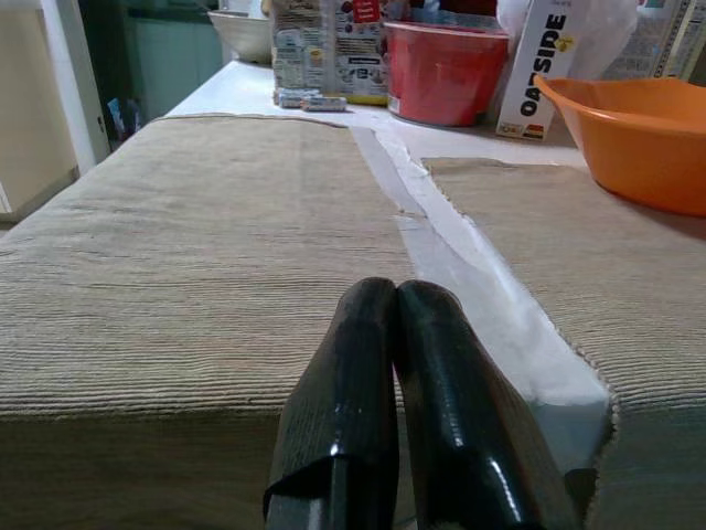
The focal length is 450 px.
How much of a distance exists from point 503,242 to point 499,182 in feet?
0.308

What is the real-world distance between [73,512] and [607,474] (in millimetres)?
172

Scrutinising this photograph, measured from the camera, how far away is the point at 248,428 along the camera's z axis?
0.123 metres

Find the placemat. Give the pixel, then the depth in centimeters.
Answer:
(189, 254), 18.5 centimeters

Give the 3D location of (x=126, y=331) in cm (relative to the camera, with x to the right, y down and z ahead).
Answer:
(-7.3, 2.2, 14.1)

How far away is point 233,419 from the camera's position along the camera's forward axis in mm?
121

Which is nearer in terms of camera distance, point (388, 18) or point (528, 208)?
point (528, 208)

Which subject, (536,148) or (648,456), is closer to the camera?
(648,456)

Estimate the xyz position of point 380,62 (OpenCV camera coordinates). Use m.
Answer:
(0.023, -0.212, 0.472)

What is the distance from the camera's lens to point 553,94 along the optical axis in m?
0.285

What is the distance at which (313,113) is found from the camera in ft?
1.457

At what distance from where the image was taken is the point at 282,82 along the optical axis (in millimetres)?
500

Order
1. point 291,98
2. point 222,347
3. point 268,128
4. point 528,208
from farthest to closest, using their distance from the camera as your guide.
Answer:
1. point 291,98
2. point 268,128
3. point 528,208
4. point 222,347

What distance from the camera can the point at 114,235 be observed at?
193 millimetres

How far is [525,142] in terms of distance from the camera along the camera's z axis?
405mm

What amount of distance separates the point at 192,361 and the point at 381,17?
1.407 feet

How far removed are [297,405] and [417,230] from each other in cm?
16.8

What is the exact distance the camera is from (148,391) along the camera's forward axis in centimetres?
12.2
